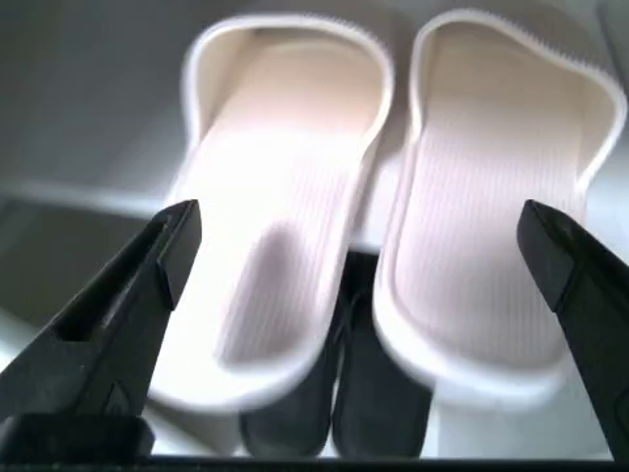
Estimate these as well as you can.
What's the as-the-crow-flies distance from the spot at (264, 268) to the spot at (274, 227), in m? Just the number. 0.02
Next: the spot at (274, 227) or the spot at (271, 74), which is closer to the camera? spot at (274, 227)
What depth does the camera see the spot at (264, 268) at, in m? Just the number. 0.17
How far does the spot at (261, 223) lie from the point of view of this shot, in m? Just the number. 0.19
